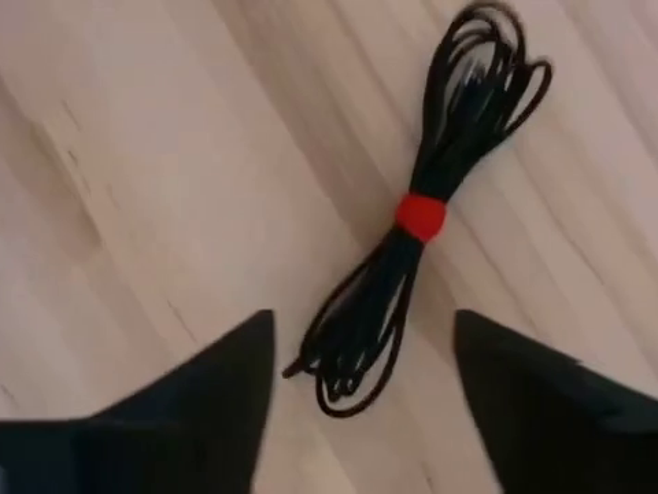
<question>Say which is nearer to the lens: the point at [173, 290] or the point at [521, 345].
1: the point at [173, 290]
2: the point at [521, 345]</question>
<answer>2</answer>
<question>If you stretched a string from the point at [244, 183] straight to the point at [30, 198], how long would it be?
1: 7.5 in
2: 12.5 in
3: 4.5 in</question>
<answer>3</answer>
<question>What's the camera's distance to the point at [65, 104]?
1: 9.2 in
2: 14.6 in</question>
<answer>1</answer>
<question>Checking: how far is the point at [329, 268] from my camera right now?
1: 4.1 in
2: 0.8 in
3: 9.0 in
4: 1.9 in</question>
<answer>3</answer>
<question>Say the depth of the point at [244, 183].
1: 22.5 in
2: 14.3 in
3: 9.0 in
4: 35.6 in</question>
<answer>3</answer>
